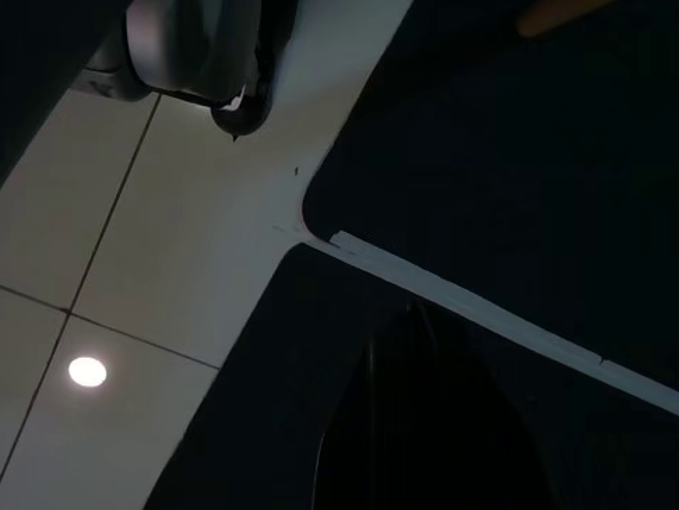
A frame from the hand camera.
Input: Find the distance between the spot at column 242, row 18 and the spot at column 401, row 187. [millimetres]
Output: 340
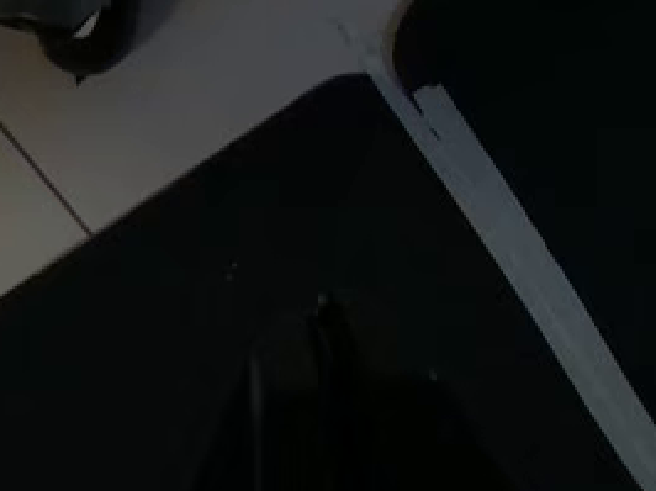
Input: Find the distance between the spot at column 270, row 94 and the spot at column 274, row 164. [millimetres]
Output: 47
